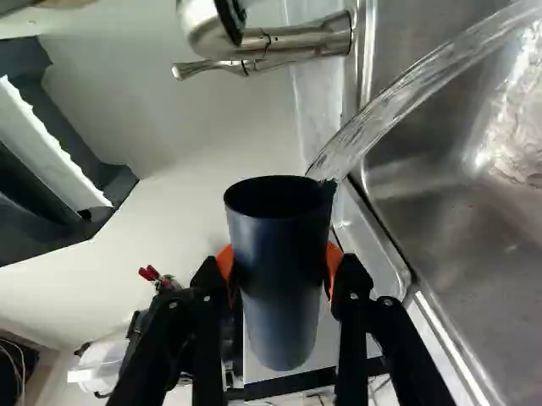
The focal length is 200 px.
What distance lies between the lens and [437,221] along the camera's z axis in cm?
34.0

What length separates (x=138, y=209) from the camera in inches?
23.36

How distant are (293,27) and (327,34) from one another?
5.1 cm

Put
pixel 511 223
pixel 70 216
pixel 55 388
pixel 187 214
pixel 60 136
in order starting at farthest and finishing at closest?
pixel 55 388 → pixel 187 214 → pixel 60 136 → pixel 70 216 → pixel 511 223

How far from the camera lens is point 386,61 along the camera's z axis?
0.930ft

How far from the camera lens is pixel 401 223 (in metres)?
0.348

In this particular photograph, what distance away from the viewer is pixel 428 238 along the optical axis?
0.321 metres

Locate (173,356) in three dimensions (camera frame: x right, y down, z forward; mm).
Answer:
(-60, 83, 114)

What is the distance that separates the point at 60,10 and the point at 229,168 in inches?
15.57

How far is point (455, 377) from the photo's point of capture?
242 millimetres

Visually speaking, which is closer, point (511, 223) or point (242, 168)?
point (511, 223)

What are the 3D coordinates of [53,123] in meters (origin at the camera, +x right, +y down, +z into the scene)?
(-0.442, -0.172, 0.383)

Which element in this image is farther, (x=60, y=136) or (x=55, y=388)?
(x=55, y=388)

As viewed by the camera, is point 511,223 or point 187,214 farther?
point 187,214

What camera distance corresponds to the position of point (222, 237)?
711mm

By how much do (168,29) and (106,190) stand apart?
334 mm

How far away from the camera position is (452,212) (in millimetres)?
340

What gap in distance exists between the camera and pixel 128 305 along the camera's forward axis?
0.935m

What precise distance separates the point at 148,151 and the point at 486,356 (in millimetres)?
674

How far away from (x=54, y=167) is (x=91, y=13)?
0.878 ft

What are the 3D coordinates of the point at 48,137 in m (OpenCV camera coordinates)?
(-0.307, -0.099, 0.261)

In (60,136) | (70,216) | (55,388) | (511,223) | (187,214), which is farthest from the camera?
(55,388)

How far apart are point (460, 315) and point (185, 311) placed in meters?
0.309
